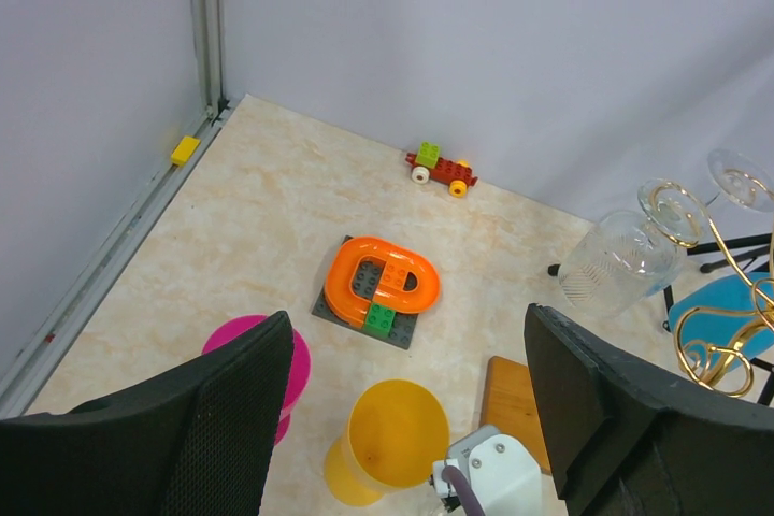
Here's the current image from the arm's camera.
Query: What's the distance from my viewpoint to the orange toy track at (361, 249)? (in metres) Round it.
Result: 0.61 m
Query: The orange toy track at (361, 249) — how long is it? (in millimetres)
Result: 146 mm
